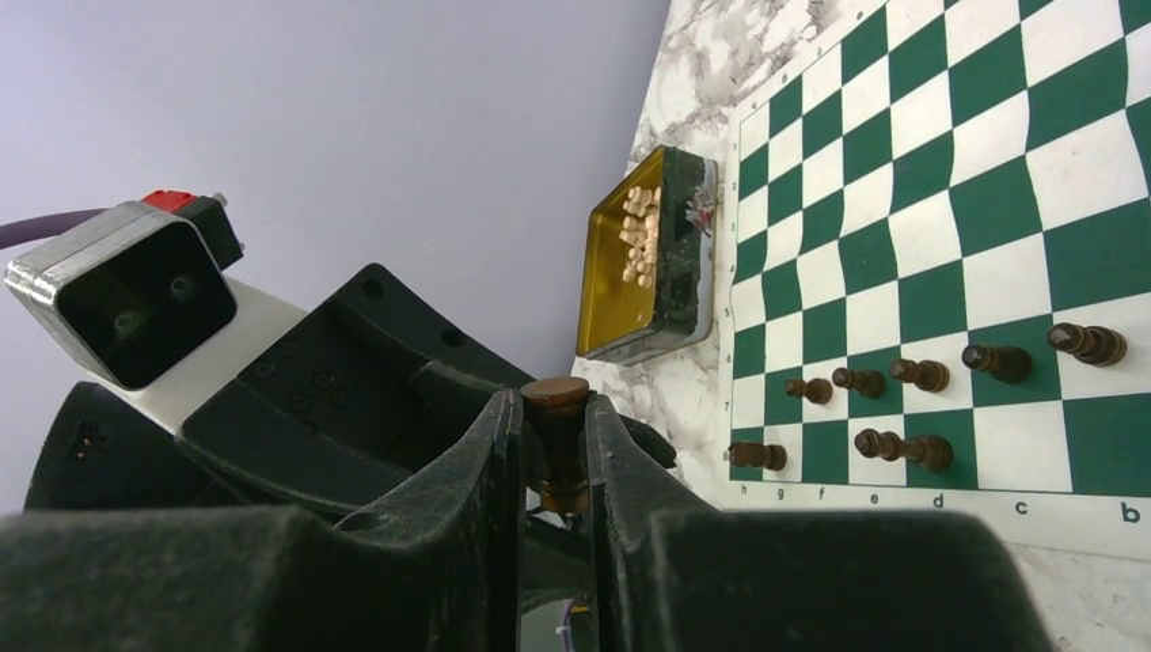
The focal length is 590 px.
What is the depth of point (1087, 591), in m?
0.218
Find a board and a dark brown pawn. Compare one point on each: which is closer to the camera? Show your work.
Board: pixel (937, 216), depth: about 30.6 cm
Dark brown pawn: pixel (1001, 360), depth: about 24.6 cm
Compare the depths: 24.6 < 30.6
Closer: dark brown pawn
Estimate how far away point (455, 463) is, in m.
0.096
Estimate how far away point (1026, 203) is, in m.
0.264
